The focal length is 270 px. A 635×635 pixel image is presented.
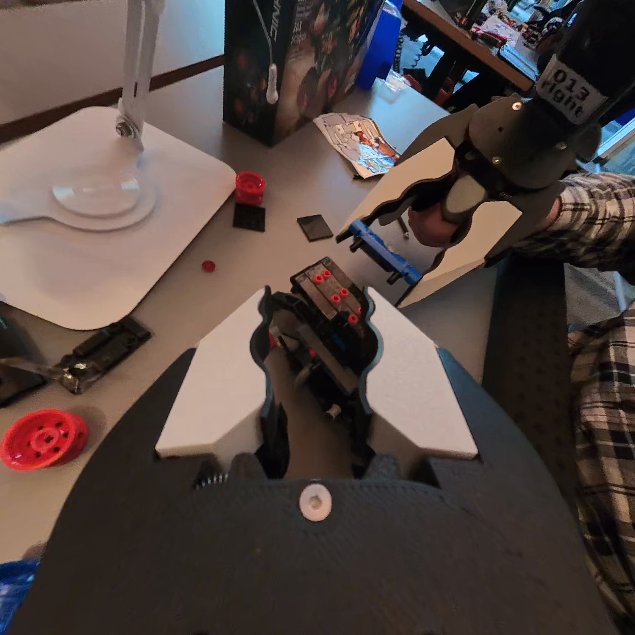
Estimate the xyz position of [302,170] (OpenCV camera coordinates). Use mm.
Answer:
(-19, -191, 345)

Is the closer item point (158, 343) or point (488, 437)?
point (488, 437)

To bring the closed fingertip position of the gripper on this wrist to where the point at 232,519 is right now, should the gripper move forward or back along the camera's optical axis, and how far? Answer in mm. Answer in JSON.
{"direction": "back", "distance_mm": 105}

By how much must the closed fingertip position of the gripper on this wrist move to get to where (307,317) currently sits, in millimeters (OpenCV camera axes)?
(-6, 16, 14)

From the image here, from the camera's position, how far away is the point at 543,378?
283 millimetres

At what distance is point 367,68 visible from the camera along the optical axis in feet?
1.536

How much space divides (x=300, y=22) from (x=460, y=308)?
0.334 metres

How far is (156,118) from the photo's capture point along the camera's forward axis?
0.305 meters

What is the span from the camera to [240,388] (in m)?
0.077

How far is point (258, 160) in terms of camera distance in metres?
0.327

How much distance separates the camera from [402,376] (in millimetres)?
81

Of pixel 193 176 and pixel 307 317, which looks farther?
pixel 193 176

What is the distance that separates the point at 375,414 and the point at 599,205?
37.5cm

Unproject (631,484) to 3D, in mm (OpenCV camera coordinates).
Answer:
(256, 136, 217)

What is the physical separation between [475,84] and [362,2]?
5.074 ft

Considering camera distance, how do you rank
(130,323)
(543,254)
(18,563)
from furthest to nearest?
(543,254)
(130,323)
(18,563)

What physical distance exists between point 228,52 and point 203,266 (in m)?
0.237

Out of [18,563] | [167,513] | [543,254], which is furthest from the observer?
[543,254]

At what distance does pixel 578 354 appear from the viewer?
0.321 m

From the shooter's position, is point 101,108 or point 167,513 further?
point 101,108

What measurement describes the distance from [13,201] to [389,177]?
0.950 ft

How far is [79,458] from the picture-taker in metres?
0.161

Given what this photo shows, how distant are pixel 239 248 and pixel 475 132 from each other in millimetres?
211

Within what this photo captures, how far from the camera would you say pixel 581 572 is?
0.044 metres

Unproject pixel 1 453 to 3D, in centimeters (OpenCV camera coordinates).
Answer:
(-16.3, 7.0, 13.7)

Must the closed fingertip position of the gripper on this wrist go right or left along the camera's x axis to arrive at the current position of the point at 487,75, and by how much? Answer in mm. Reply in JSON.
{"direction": "right", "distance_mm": 792}

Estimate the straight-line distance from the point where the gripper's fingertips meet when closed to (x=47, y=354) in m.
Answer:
0.187
